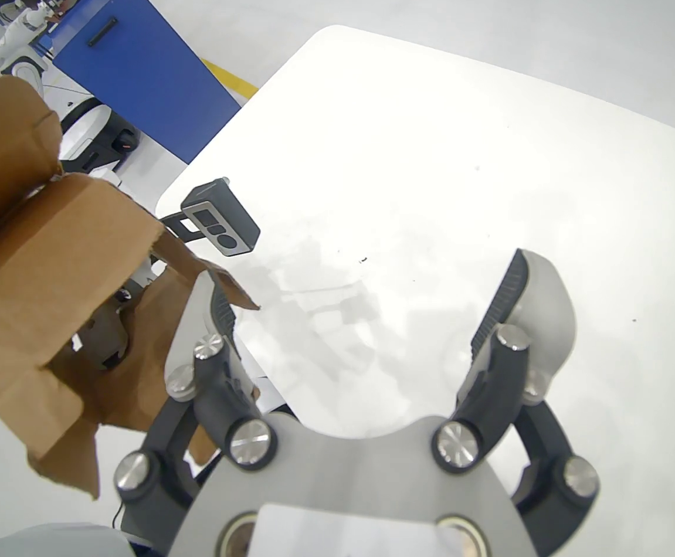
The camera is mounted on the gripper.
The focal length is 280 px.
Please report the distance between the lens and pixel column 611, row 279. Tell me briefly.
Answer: Maybe 29 cm.
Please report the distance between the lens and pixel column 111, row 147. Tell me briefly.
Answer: Maybe 196 cm.
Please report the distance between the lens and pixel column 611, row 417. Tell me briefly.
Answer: Maybe 26 cm.
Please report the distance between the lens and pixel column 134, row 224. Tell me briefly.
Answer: Maybe 11 cm.
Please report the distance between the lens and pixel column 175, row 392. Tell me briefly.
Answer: Maybe 8 cm.
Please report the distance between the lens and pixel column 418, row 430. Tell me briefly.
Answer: Maybe 6 cm.
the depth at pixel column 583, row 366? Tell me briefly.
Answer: Approximately 28 cm.
